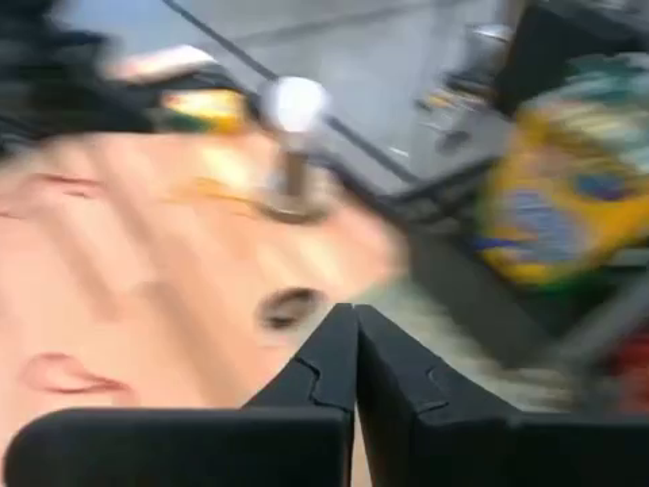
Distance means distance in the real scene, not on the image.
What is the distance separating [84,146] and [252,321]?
37.6 centimetres

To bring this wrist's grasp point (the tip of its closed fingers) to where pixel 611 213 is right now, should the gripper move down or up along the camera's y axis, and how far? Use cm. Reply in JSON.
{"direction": "up", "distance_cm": 3.4}

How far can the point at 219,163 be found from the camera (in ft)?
1.926

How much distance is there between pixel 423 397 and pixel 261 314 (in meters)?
0.370

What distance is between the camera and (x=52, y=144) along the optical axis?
588mm

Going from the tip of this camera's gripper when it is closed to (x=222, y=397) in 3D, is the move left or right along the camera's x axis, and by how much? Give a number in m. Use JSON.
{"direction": "left", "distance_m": 0.094}

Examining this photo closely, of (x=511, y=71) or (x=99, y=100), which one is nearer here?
(x=99, y=100)

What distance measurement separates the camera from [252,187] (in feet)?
1.822

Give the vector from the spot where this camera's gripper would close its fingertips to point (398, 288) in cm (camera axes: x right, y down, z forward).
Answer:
(3.5, 0.8, 15.1)

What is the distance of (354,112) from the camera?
7.732 feet

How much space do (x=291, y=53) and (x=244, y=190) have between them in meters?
2.572

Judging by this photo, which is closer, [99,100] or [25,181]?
[99,100]

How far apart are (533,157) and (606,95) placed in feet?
0.146

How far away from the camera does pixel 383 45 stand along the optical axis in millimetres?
3048

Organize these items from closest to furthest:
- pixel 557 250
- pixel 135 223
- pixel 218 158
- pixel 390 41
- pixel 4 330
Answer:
pixel 557 250, pixel 4 330, pixel 135 223, pixel 218 158, pixel 390 41

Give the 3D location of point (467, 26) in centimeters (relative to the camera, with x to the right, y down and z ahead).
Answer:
(111.4, -169.6, 342.0)

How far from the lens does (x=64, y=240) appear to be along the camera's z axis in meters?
0.468

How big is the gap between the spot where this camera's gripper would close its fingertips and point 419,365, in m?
0.038

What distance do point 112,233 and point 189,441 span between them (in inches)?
19.80

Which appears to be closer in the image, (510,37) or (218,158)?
(218,158)

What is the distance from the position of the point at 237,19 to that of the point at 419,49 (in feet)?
4.377

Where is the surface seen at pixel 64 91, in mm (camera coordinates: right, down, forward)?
(-179, -105, 296)

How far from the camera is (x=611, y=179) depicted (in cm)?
20.8

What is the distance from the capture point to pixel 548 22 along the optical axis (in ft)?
6.583

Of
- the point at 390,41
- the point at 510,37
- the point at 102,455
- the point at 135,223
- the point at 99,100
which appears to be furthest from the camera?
the point at 390,41

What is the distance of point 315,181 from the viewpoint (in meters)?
0.537

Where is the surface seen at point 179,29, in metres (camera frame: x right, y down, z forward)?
(-0.985, -1.451, 2.935)
